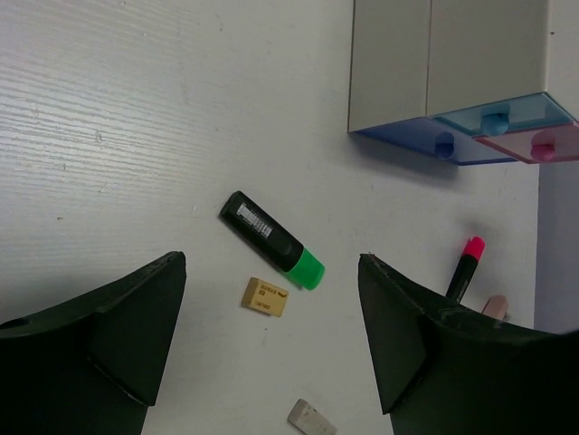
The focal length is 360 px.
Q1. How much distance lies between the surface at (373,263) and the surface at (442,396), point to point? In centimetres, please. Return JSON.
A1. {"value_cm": 6.0}

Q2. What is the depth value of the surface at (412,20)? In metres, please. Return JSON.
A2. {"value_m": 0.290}

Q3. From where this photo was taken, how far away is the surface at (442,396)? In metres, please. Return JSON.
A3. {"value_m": 0.069}

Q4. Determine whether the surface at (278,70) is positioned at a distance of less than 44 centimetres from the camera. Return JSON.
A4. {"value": true}

